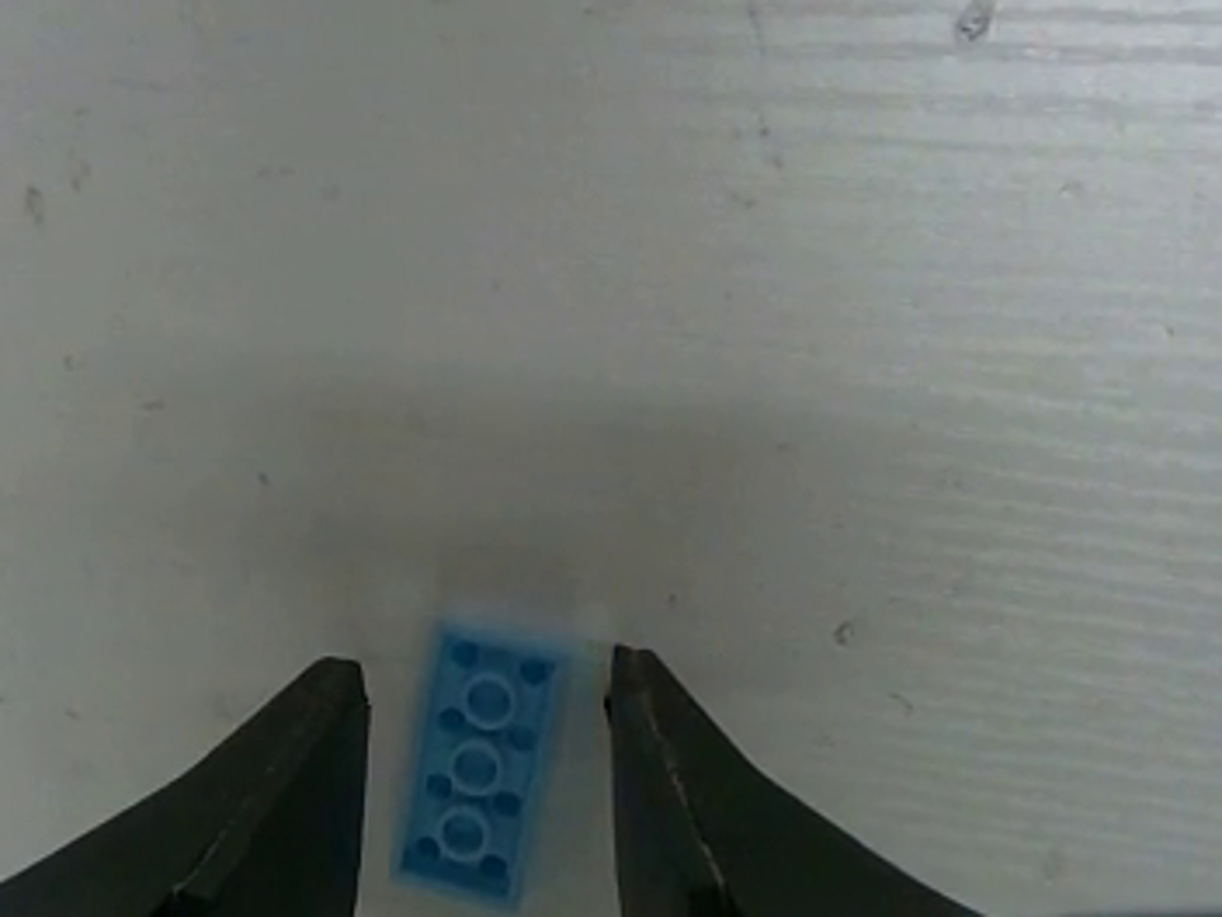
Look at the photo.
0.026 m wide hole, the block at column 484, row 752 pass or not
Yes
